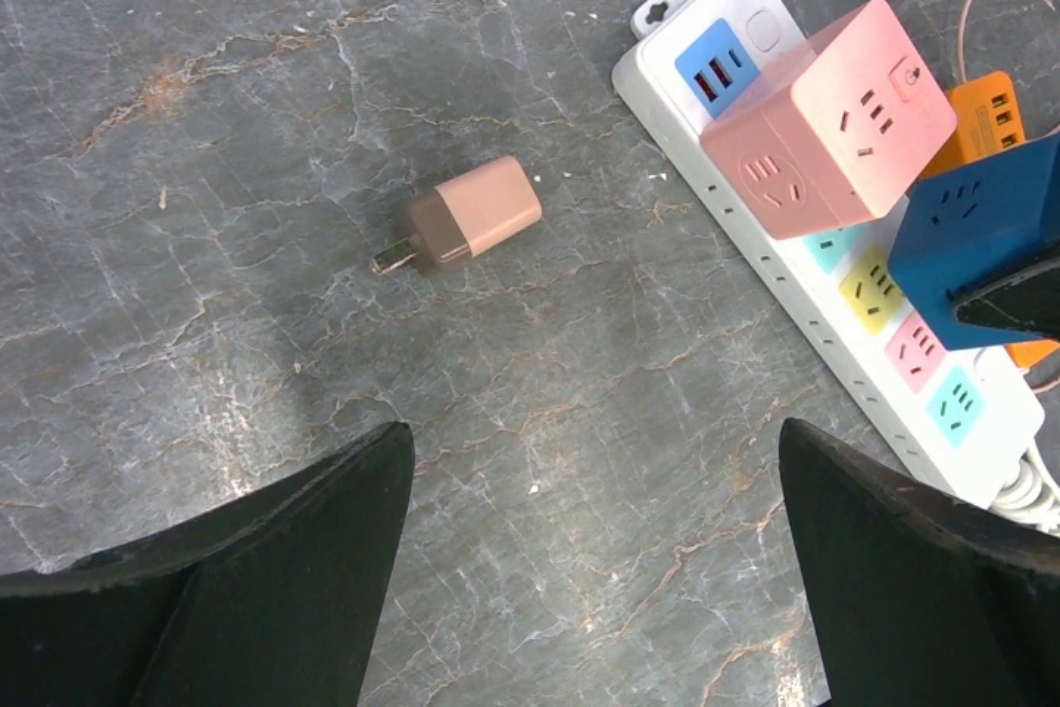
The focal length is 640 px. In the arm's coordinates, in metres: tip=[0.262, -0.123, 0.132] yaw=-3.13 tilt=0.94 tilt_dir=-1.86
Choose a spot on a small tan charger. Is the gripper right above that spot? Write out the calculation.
Small tan charger: at (480, 206)
Where the gripper would land: (482, 400)
Gap right in the image ≈ -0.009 m
Gap up in the image ≈ 0.070 m
Image right, in the arm's axes = (cos(yaw), sin(yaw)) = (cos(-3.13), sin(-3.13)) = (-1.000, -0.012)
Image up, in the arm's axes = (-sin(yaw), cos(yaw)) = (0.012, -1.000)
Move = gap right * image right + gap up * image up = -0.009 * (-1.000, -0.012) + 0.070 * (0.012, -1.000) = (0.010, -0.070) m
Goal = tip + move = (0.262, -0.123) + (0.010, -0.070) = (0.272, -0.193) m
Length of the move = sqrt(0.010^2 + (-0.070)^2) = 0.071 m
Lined up (within 0.02 m)? 0.071 >= 0.02, so no
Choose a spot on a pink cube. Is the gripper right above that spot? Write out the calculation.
Pink cube: at (832, 133)
Where the gripper would land: (482, 400)
Gap right in the image ≈ 0.102 m
Gap up in the image ≈ 0.095 m
Image right, in the arm's axes = (cos(yaw), sin(yaw)) = (cos(-3.13), sin(-3.13)) = (-1.000, -0.012)
Image up, in the arm's axes = (-sin(yaw), cos(yaw)) = (0.012, -1.000)
Move = gap right * image right + gap up * image up = 0.102 * (-1.000, -0.012) + 0.095 * (0.012, -1.000) = (-0.101, -0.096) m
Goal = tip + move = (0.262, -0.123) + (-0.101, -0.096) = (0.161, -0.219) m
Length of the move = sqrt((-0.101)^2 + (-0.096)^2) = 0.139 m
Lined up (within 0.02 m)? 0.139 >= 0.02, so no
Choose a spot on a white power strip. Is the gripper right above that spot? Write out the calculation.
White power strip: at (957, 427)
Where the gripper would land: (482, 400)
Gap right in the image ≈ 0.245 m
Gap up in the image ≈ -0.021 m
Image right, in the arm's axes = (cos(yaw), sin(yaw)) = (cos(-3.13), sin(-3.13)) = (-1.000, -0.012)
Image up, in the arm's axes = (-sin(yaw), cos(yaw)) = (0.012, -1.000)
Move = gap right * image right + gap up * image up = 0.245 * (-1.000, -0.012) + (-0.021) * (0.012, -1.000) = (-0.245, 0.018) m
Goal = tip + move = (0.262, -0.123) + (-0.245, 0.018) = (0.017, -0.105) m
Length of the move = sqrt((-0.245)^2 + 0.018^2) = 0.246 m
Lined up (within 0.02 m)? 0.246 >= 0.02, so no
